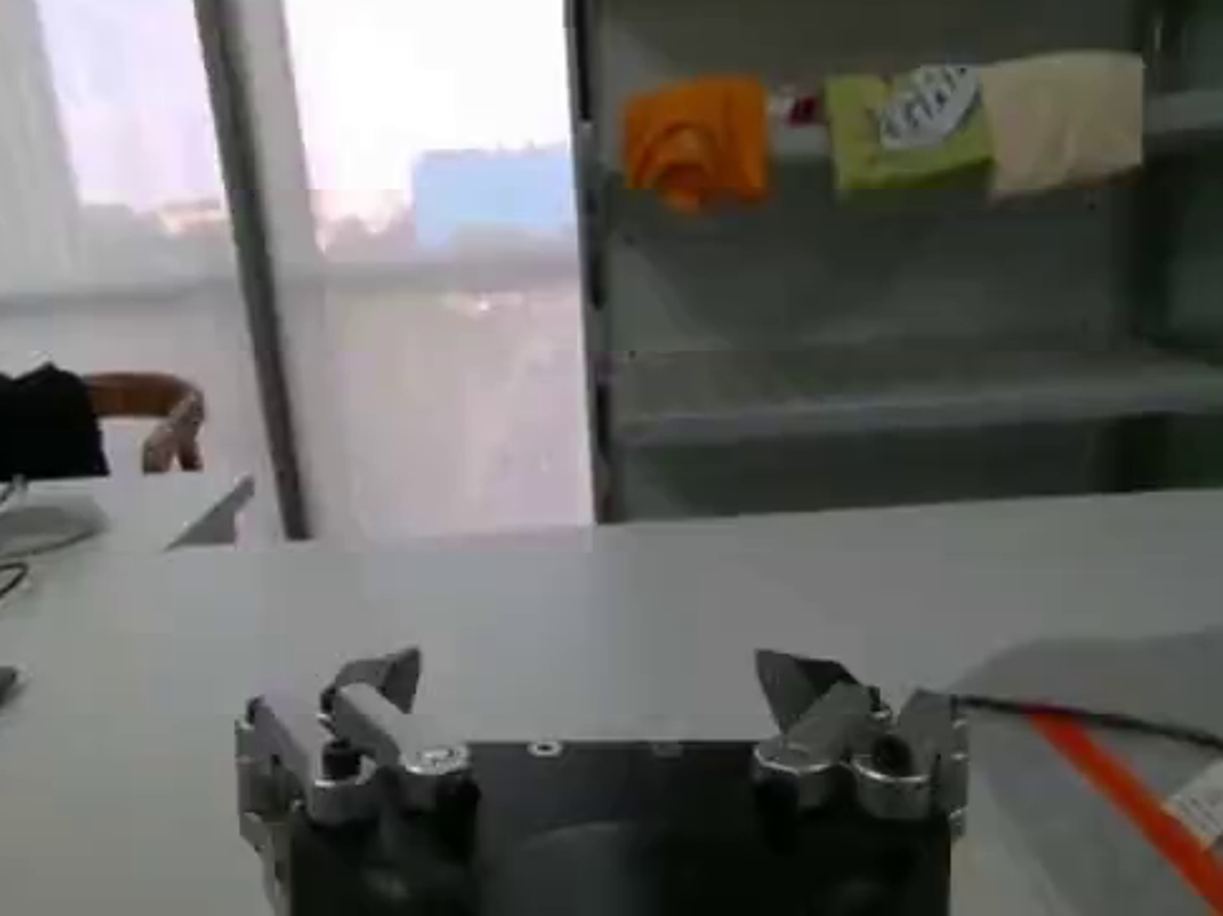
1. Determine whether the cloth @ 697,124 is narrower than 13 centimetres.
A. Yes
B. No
B. No
